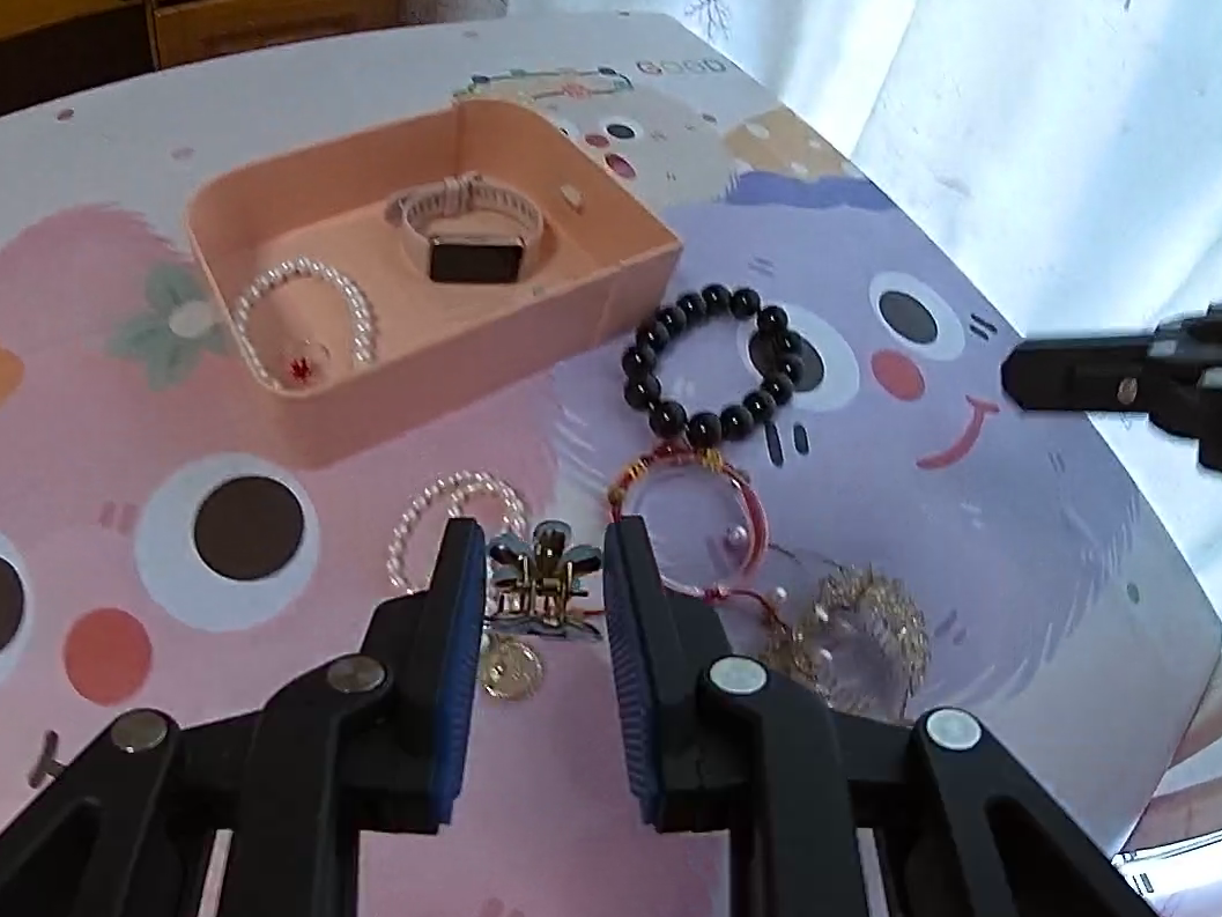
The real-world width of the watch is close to 0.07 metres.
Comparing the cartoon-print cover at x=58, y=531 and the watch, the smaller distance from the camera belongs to the cartoon-print cover.
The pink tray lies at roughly 0.24 metres from the camera.
